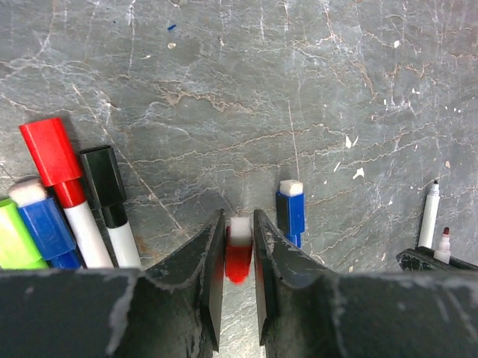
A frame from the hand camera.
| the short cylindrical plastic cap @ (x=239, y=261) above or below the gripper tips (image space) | below |
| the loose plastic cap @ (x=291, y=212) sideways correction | 2.9cm right |
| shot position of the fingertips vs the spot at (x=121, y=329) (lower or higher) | higher |
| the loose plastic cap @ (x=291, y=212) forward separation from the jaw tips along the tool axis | 0.8cm |
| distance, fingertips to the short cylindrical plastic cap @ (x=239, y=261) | 2.5cm |
